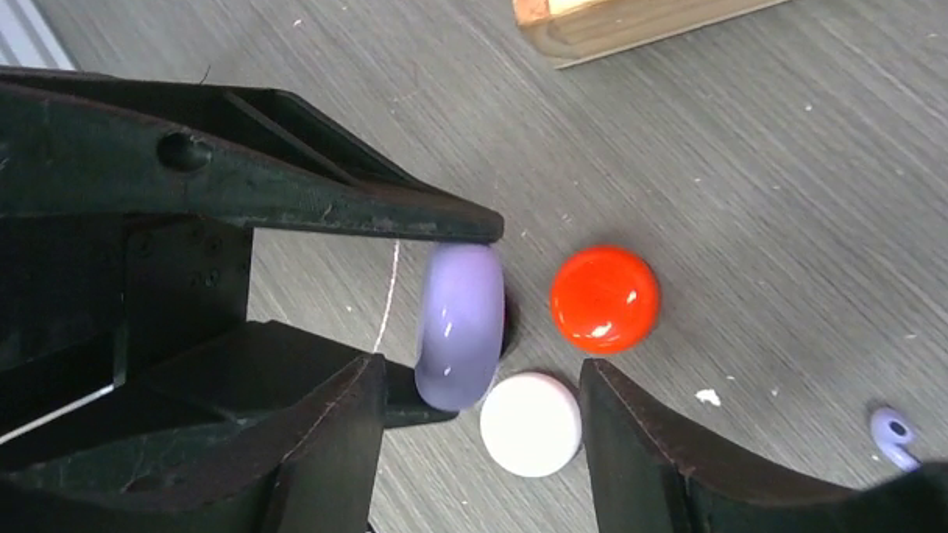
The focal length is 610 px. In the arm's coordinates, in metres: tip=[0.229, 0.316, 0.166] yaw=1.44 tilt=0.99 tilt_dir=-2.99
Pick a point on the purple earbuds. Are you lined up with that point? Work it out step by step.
Purple earbuds: pixel (891, 435)
Where the gripper would land, going straight down: (482, 368)
Offset right in the image ~ 0.110 m
Offset up in the image ~ -0.031 m
Image right, in the arm's axes = (cos(yaw), sin(yaw)) = (cos(1.44), sin(1.44)) = (0.130, 0.991)
Image up, in the arm's axes = (-sin(yaw), cos(yaw)) = (-0.991, 0.130)
Move = offset right * image right + offset up * image up = 0.110 * (0.130, 0.991) + (-0.031) * (-0.991, 0.130) = (0.045, 0.105) m
Goal = tip + move = (0.229, 0.316) + (0.045, 0.105) = (0.274, 0.421) m
Length of the move = sqrt(0.045**2 + 0.105**2) = 0.114 m
Lined up (within 0.02 m)? 0.114 >= 0.02, so no
